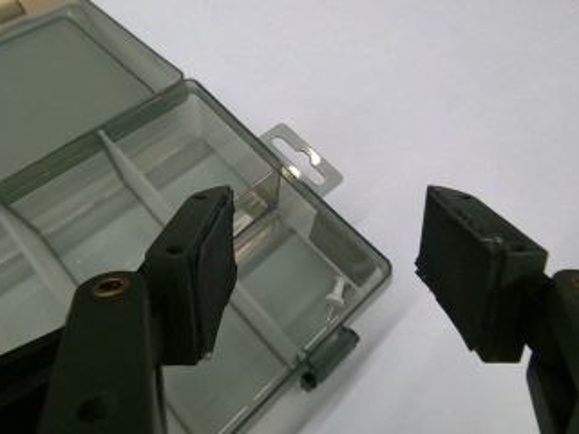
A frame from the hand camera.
<question>Identify the one closer to the camera: the surface at x=424, y=100 or the white pushpin seen at x=333, y=295.</question>
<answer>The white pushpin seen at x=333, y=295.</answer>
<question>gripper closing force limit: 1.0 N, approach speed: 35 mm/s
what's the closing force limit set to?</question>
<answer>1.0 N</answer>
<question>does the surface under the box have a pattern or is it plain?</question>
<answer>plain, no pattern</answer>
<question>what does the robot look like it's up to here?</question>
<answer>it seems to be picking up or placing a small pin in a compartment box.</answer>
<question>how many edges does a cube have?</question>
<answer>12 edges</answer>
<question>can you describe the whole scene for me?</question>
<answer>a clear grey plastic organizer box sits open on a plain white surface, with a small white pin in one of its compartments. two dark gripper fingers reach in from the left and right sides of the view.</answer>
